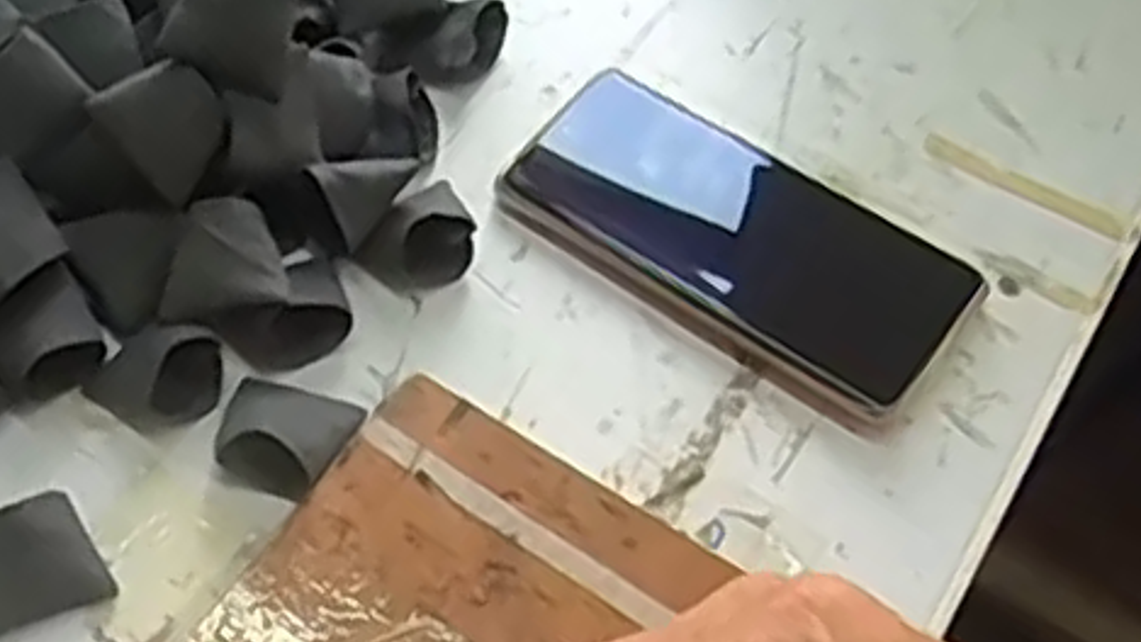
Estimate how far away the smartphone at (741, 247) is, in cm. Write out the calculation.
Edge pixels: (539, 130), (936, 358)
True span parallel to the image plane ~ 15.9 cm
Span in the image = sqrt((936 - 539)**2 + (358 - 130)**2) = 458 px
Focal length ~ 1360 px
Distance = focal length * true span / span in the image = 1360 * 15.9 / 458 = 47.2 cm
